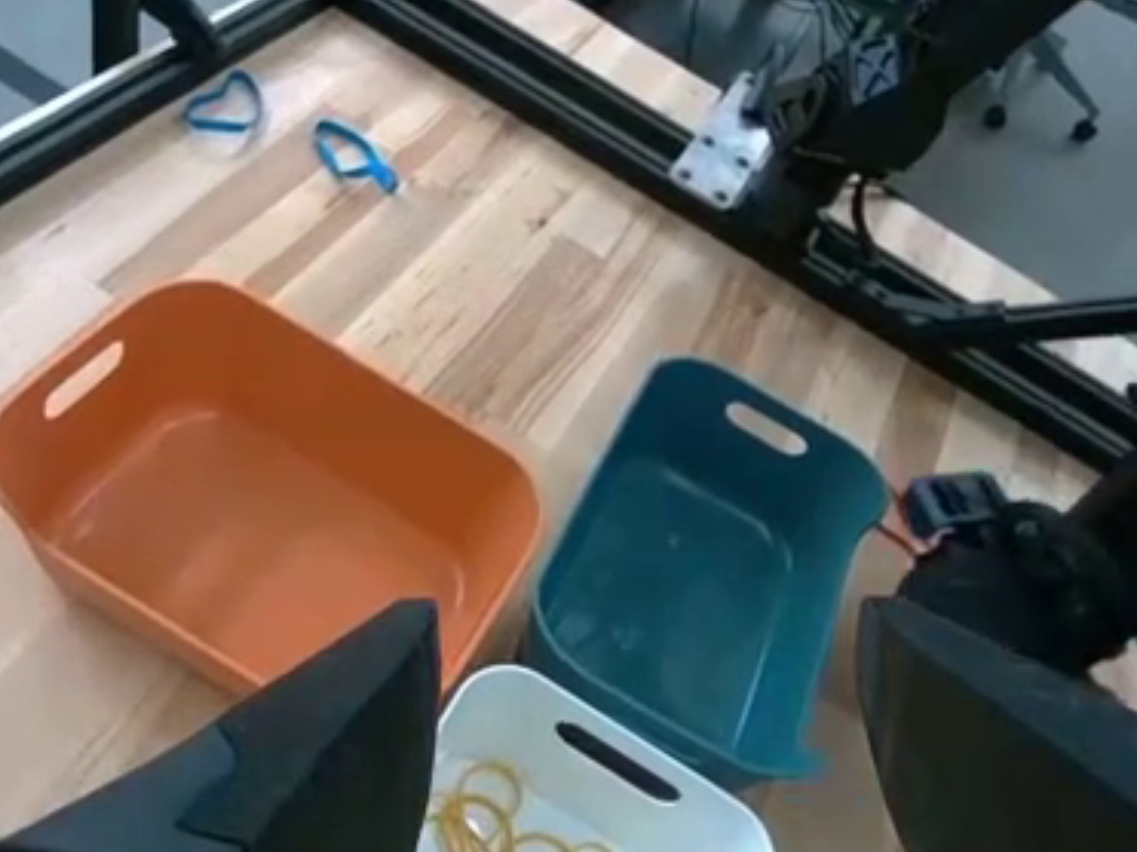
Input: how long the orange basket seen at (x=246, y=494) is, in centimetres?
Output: 22.0cm
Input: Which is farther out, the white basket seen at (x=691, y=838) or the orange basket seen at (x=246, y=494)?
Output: the orange basket
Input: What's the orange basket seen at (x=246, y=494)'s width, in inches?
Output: 6.0in
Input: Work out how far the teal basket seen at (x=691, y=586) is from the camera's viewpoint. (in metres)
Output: 0.542m
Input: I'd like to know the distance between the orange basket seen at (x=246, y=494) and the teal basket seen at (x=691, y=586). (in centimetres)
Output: 23.7cm
